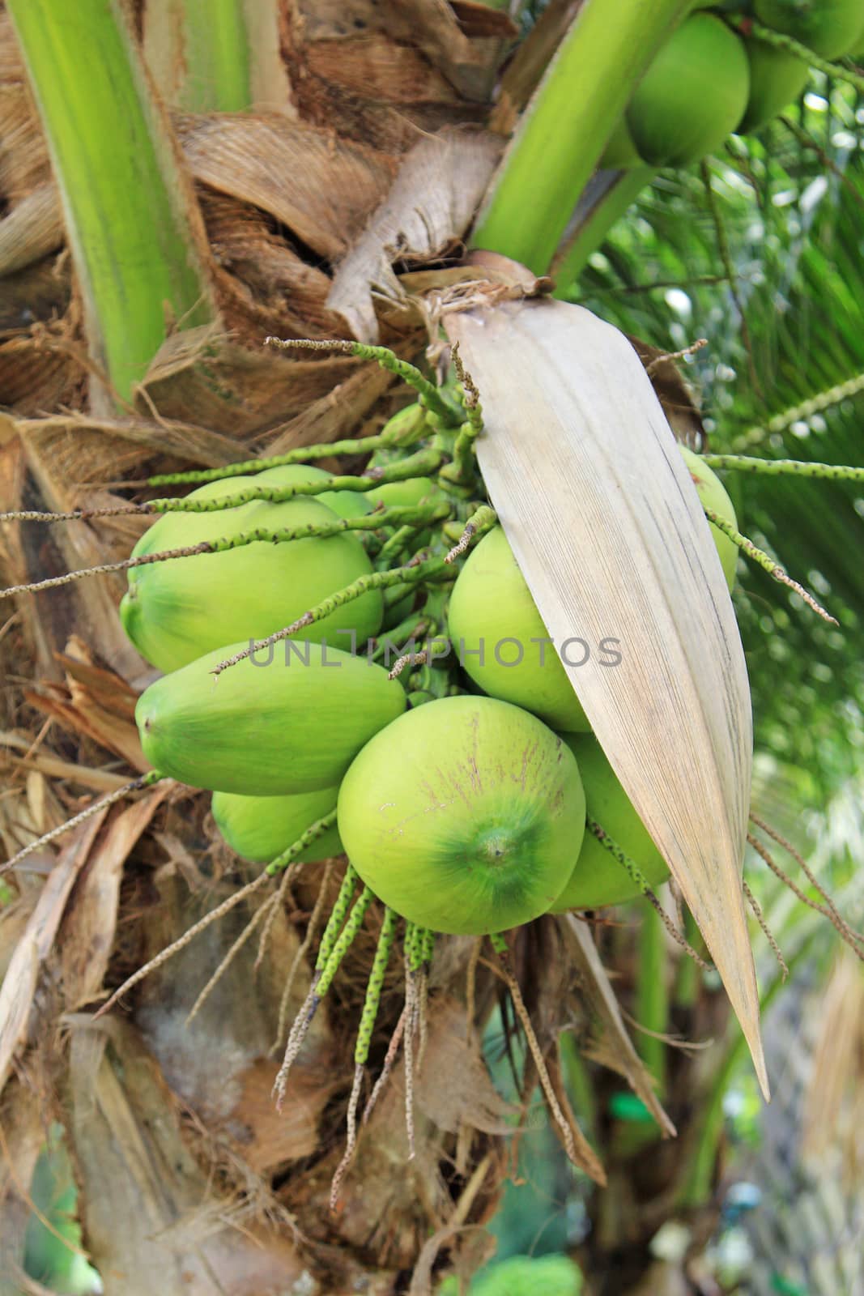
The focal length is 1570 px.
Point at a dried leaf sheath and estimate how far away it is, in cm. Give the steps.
Pixel: (628, 590)
Endpoints: (525, 304), (764, 1089)
Apparent size = sqrt((764 - 525)^2 + (1089 - 304)^2) = 821 px
True size: about 64.8 cm
Distance from the camera = focal length * true size / apparent size = 1570 * 64.8 / 821 = 123.9 cm
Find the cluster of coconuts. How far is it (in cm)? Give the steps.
Pixel: (364, 732)
Endpoints: (146, 535), (654, 883)
Apparent size = sqrt((654 - 146)^2 + (883 - 535)^2) = 616 px
True size: about 48.4 cm
Distance from the camera = focal length * true size / apparent size = 1570 * 48.4 / 616 = 123.4 cm
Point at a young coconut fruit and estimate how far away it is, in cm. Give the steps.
Pixel: (267, 718)
Endpoints: (140, 734), (404, 700)
Apparent size = sqrt((404 - 140)^2 + (734 - 700)^2) = 266 px
True size: about 20.7 cm
Distance from the camera = focal length * true size / apparent size = 1570 * 20.7 / 266 = 122.2 cm
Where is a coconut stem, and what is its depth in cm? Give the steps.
Pixel: (364, 1041)
Endpoints: (333, 1209), (390, 909)
Apparent size = sqrt((390 - 333)^2 + (1209 - 909)^2) = 305 px
True size: about 25.0 cm
Distance from the camera = focal length * true size / apparent size = 1570 * 25.0 / 305 = 128.7 cm
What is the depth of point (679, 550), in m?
1.25
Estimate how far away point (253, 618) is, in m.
1.31
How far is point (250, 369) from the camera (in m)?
1.64
